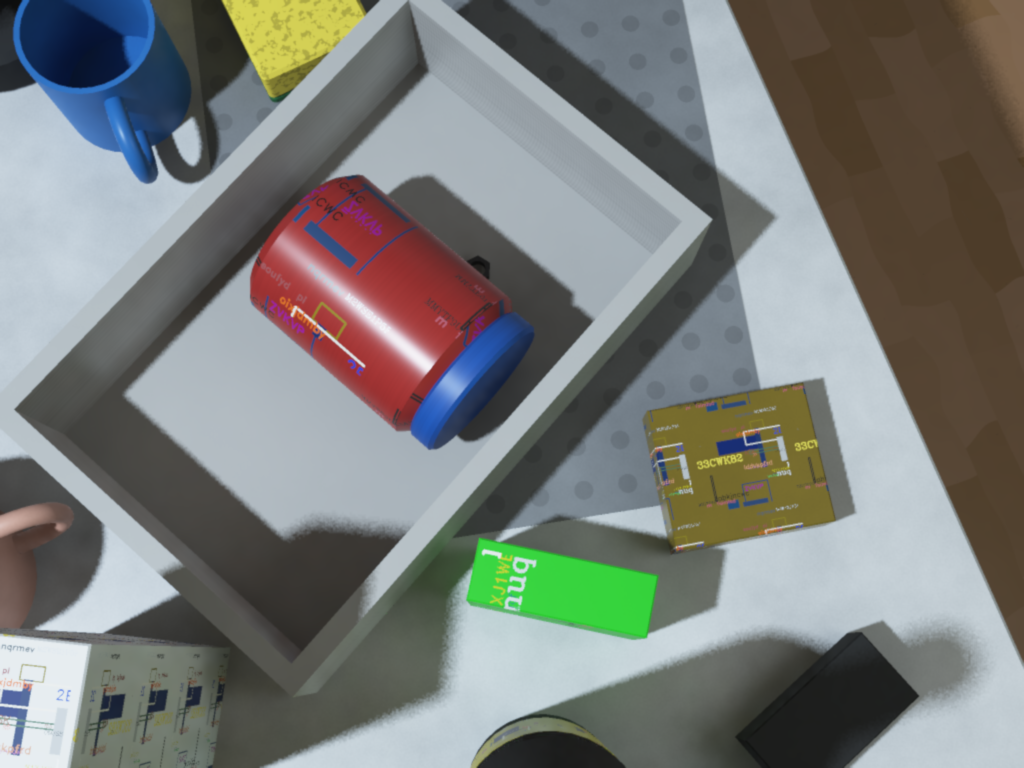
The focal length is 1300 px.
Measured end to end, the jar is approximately 13.7 cm.
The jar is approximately 8.4 cm in width.
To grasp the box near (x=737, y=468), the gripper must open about 8.4 cm.
